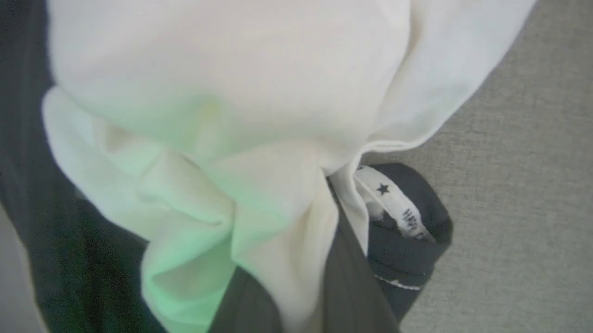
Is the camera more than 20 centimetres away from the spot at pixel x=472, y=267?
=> No
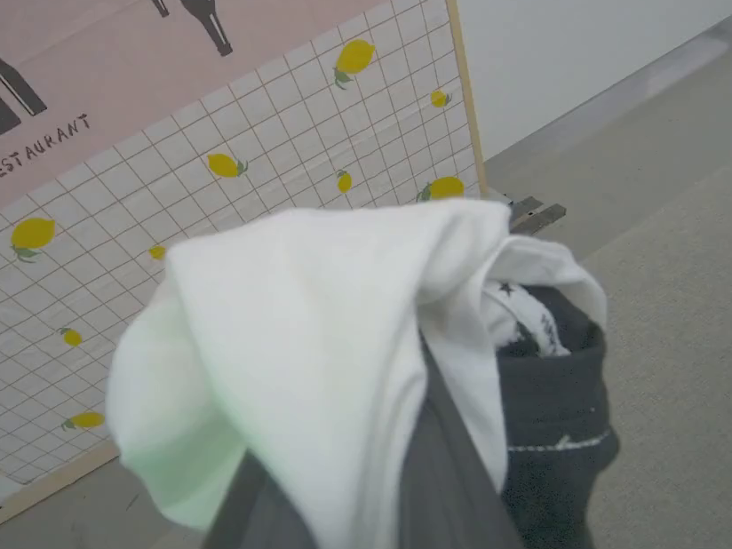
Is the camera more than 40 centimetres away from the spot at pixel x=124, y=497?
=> Yes
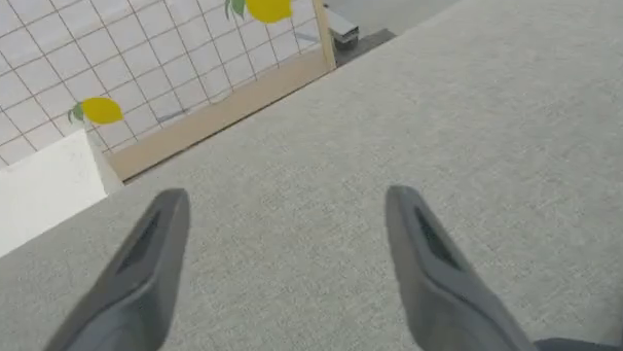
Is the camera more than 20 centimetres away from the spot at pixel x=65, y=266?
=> Yes
